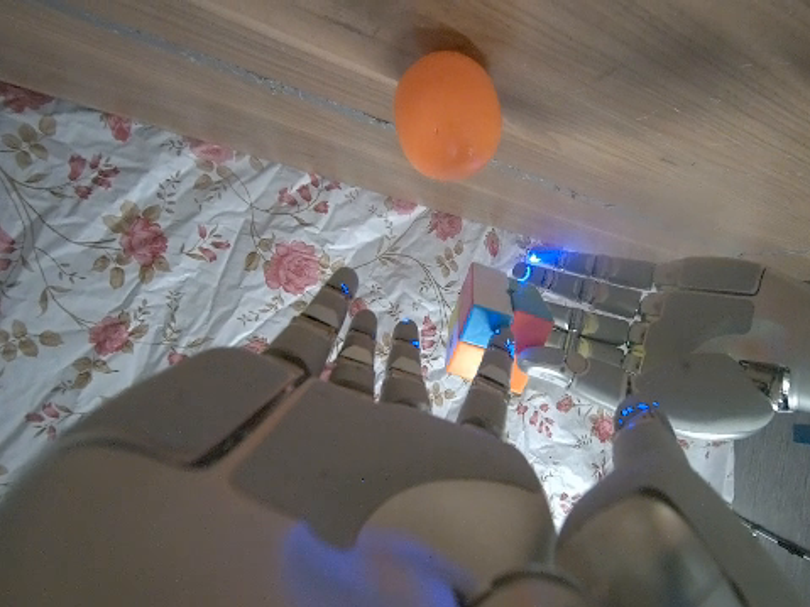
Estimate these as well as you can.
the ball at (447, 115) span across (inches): 3
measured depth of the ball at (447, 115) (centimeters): 24
